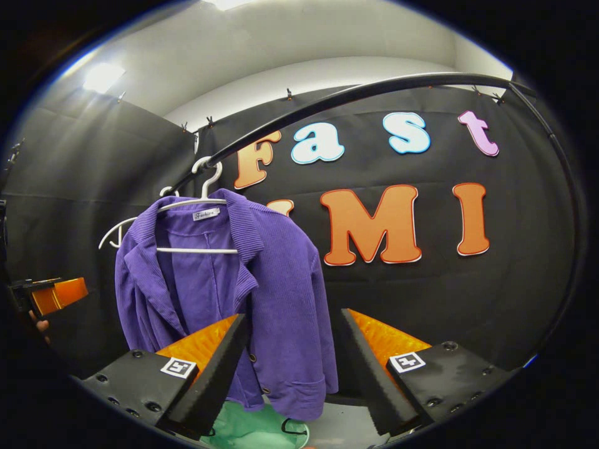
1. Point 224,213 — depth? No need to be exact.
Close to 34 centimeters.
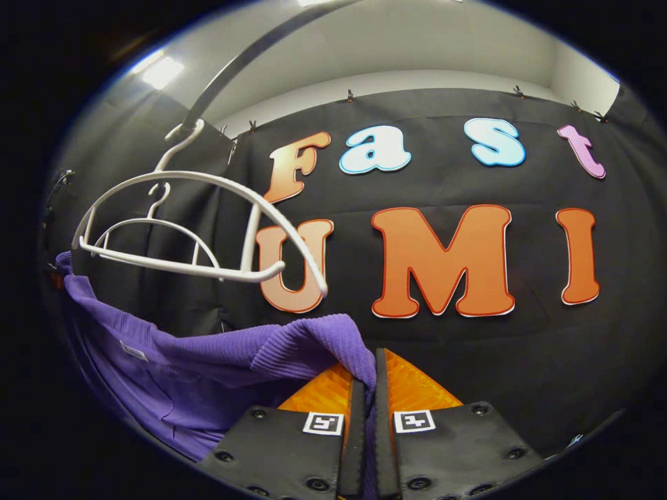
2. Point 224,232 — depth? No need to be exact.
Close to 90 centimeters.
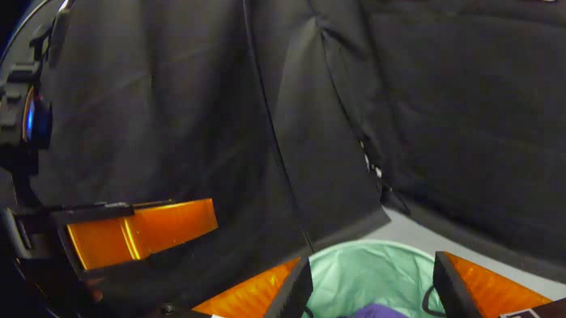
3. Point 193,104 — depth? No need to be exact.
Close to 83 centimeters.
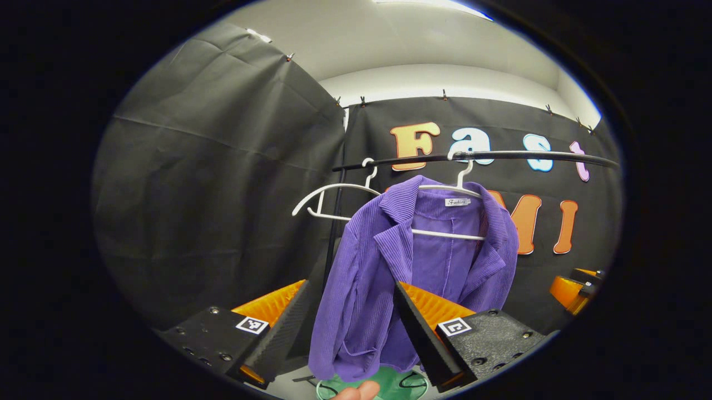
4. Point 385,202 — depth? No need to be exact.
Close to 29 centimeters.
